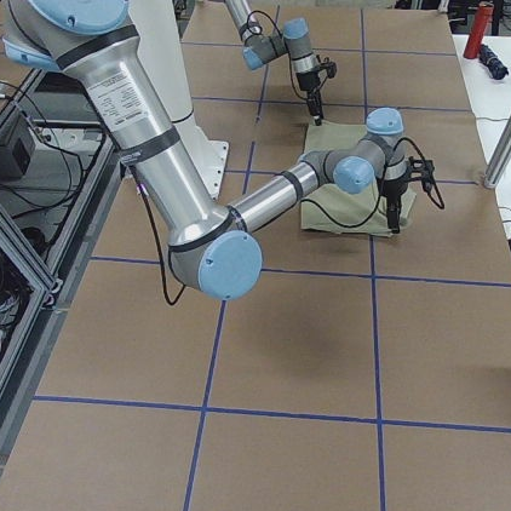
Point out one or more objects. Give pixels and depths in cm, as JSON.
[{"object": "red cylinder bottle", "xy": [481, 18], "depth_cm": 195.0}]
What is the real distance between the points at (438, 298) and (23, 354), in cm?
175.7
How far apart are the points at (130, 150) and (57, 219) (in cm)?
193.5
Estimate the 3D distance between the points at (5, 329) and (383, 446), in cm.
172.3
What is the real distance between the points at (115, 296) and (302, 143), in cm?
81.7
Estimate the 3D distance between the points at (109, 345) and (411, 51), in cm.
171.3
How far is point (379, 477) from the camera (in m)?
0.935
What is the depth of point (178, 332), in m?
1.130
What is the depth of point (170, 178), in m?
0.664
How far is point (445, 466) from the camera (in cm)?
94.7
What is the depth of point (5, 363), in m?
1.860
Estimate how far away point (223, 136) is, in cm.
158.1
